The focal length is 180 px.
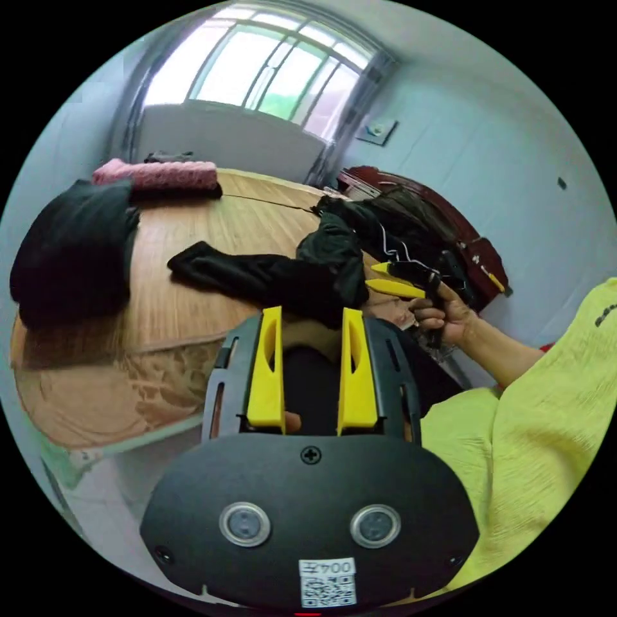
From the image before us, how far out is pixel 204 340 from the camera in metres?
0.270

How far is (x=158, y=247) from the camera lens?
35.2cm

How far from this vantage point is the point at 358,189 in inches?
77.85

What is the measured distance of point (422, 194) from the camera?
4.763 feet

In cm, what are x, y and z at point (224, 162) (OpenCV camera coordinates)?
(-110.0, -194.3, 166.5)

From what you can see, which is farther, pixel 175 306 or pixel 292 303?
pixel 292 303

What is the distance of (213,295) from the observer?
33.6cm

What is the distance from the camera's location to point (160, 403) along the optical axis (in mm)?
222

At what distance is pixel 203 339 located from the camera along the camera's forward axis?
10.66 inches

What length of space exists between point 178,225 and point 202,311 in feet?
1.222

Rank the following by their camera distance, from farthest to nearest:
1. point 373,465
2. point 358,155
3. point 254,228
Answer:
1. point 358,155
2. point 254,228
3. point 373,465

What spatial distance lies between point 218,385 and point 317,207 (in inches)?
47.71

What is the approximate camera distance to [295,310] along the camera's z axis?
38.9 centimetres

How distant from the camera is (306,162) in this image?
2.188 m

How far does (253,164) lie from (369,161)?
161.0 cm

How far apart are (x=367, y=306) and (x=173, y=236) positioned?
606mm

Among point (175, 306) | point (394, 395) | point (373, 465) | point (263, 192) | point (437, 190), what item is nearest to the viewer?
point (373, 465)

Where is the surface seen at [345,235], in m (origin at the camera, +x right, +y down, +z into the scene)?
(0.133, -0.304, 0.651)

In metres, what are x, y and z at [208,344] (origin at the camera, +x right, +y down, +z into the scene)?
(-0.172, 0.050, 0.274)

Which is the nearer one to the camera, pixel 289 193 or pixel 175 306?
pixel 175 306

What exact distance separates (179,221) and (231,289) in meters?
0.381

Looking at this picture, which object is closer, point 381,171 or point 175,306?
point 175,306

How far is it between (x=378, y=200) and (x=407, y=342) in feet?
3.432
